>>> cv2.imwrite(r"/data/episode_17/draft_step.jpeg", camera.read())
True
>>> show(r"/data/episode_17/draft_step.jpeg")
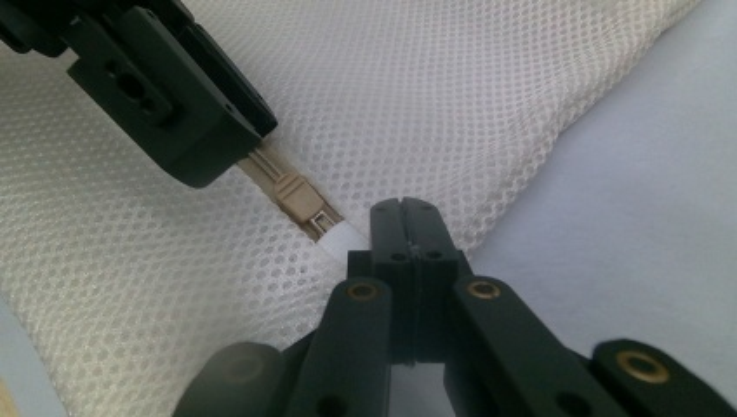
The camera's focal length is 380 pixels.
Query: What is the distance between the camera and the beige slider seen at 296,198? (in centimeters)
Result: 10.6 cm
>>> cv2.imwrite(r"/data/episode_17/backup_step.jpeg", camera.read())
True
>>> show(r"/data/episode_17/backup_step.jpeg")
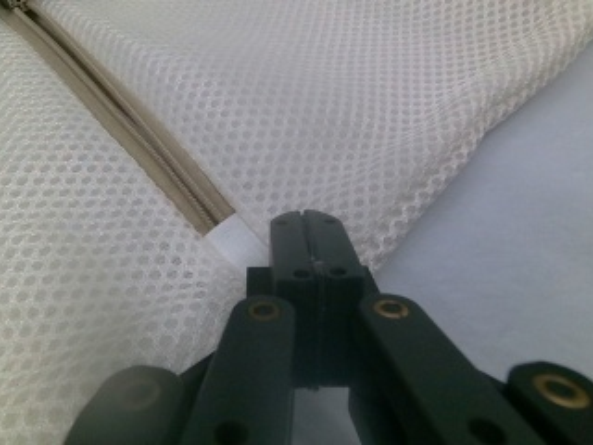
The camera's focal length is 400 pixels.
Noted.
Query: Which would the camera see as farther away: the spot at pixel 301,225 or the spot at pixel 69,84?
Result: The spot at pixel 69,84
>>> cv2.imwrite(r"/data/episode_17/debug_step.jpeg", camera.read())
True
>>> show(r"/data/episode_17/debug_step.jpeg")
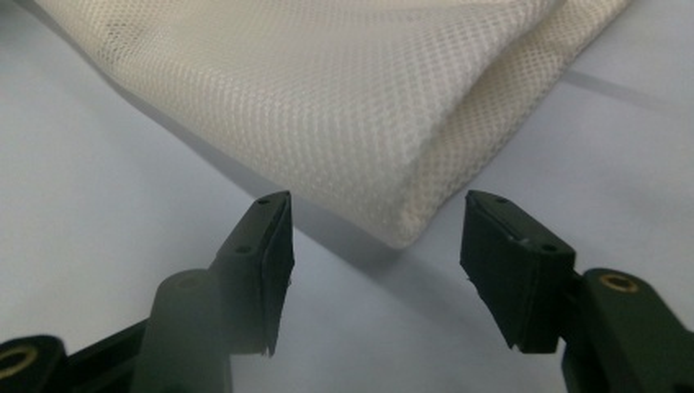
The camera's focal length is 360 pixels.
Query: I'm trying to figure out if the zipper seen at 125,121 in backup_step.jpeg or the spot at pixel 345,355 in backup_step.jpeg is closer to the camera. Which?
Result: The spot at pixel 345,355 in backup_step.jpeg
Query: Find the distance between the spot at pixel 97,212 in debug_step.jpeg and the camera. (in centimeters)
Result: 16.4 cm
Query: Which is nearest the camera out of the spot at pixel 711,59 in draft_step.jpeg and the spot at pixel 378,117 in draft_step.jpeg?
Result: The spot at pixel 378,117 in draft_step.jpeg
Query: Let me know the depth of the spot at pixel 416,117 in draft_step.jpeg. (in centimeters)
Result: 13.9 cm
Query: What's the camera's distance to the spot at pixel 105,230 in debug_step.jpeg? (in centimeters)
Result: 15.8 cm
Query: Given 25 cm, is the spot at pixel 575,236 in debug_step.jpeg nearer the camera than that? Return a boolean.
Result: True
